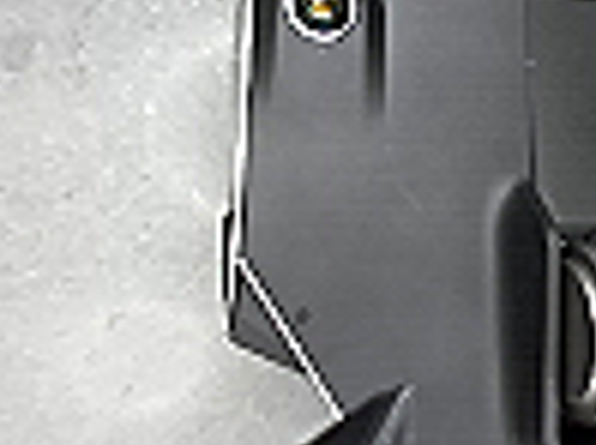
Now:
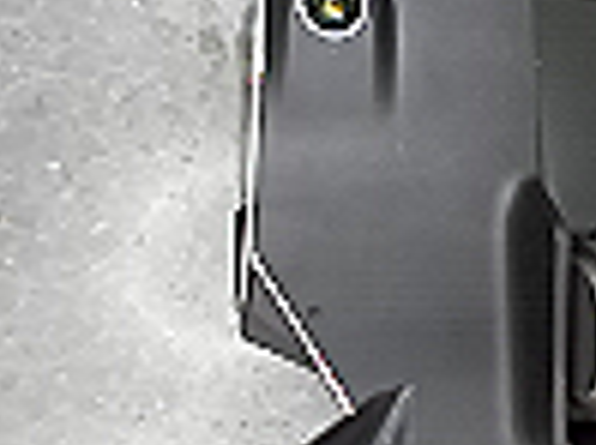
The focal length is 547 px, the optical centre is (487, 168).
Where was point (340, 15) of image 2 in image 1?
[327, 15]
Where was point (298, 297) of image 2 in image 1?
[285, 303]
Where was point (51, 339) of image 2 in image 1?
[40, 344]
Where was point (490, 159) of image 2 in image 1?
[482, 161]
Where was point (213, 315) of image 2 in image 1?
[205, 319]
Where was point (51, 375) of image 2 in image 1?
[40, 381]
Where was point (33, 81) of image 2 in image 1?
[20, 83]
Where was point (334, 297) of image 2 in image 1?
[323, 301]
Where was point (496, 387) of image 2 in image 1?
[488, 392]
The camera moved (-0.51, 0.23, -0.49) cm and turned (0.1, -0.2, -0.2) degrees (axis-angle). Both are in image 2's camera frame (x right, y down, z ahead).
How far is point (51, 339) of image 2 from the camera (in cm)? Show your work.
Match in image 1: (40, 344)
Lens distortion: small
Without the rotation = (40, 344) rotated by (-0.1, 0.2, 0.2) degrees = (42, 343)
Parallax in x = 42 - 51 = -9 px, too small to triangulate
Estimated depth ≈ 62.5 cm
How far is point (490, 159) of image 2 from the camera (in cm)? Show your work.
Match in image 1: (482, 161)
Lens distortion: small
Without the rotation = (482, 161) rotated by (-0.1, 0.2, 0.2) degrees = (484, 162)
Parallax in x = 484 - 490 = -6 px, too small to triangulate
Estimated depth ≈ 45.0 cm
